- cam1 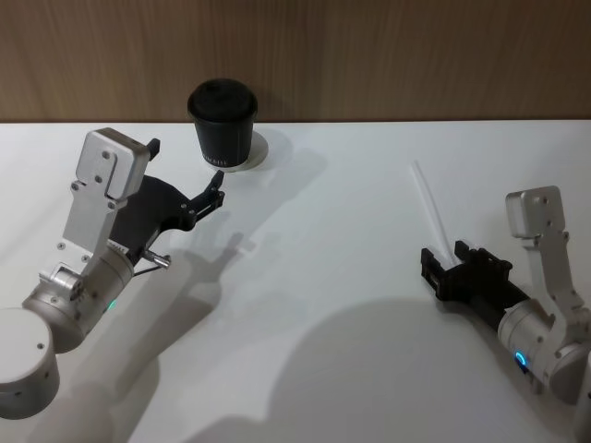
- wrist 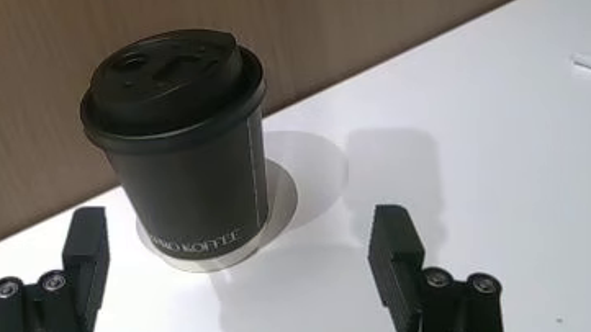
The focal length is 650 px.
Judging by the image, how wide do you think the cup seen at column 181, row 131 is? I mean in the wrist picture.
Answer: I'd put it at 2.8 in.
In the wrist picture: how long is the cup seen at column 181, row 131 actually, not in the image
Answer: About 4.5 in.
